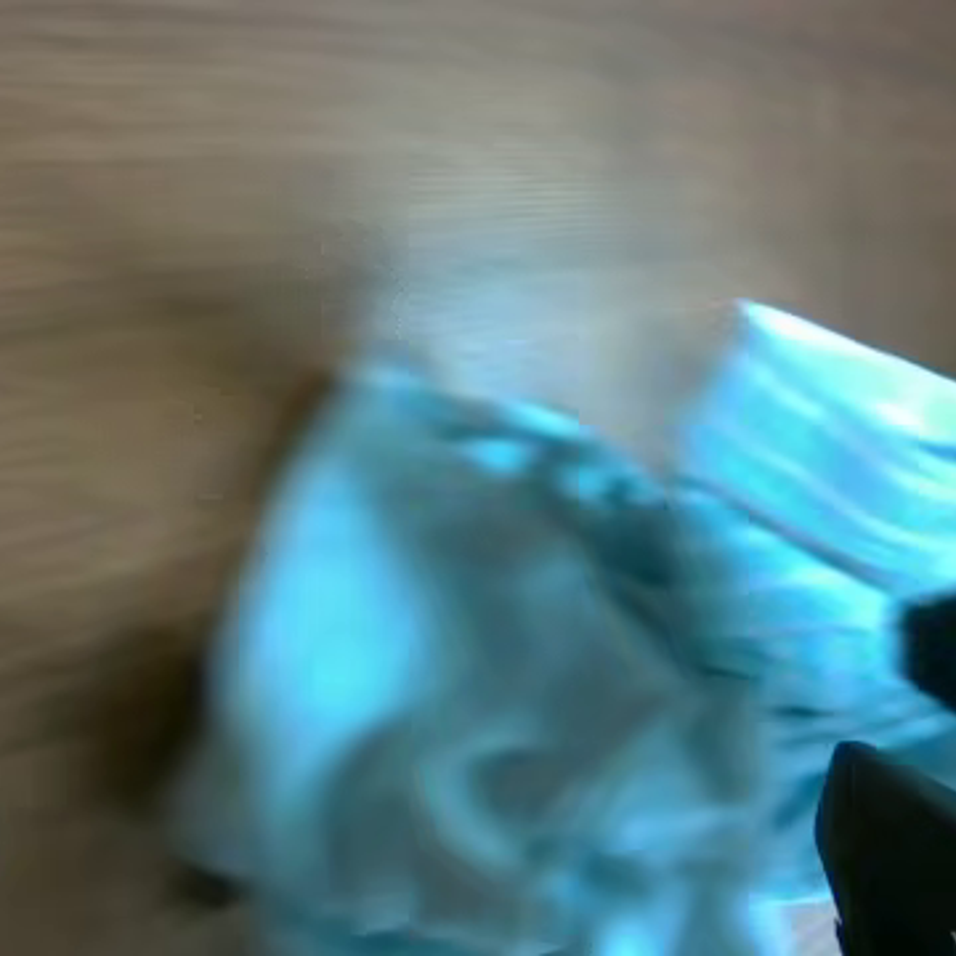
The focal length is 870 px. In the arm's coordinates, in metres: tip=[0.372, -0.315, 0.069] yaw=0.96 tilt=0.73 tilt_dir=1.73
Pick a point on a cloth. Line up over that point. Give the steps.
Cloth: at (558, 651)
Spot straight below the gripper: (173, 667)
Error right in the image ≈ 0.080 m
Error up in the image ≈ -0.001 m
Image right, in the arm's axes = (cos(yaw), sin(yaw)) = (cos(0.96), sin(0.96)) = (0.574, 0.819)
Image up, in the arm's axes = (-sin(yaw), cos(yaw)) = (-0.819, 0.574)
Move = error right × image right + error up × image up = 0.080 × (0.574, 0.819) + (-0.001) × (-0.819, 0.574) = (0.047, 0.065) m
New position = tip + move = (0.372, -0.315) + (0.047, 0.065) = (0.419, -0.250) m
Distance to move = √(0.047² + 0.065²) = 0.080 m
Lined up to begin with (within 0.02 m)? 0.080 ≥ 0.02, so no
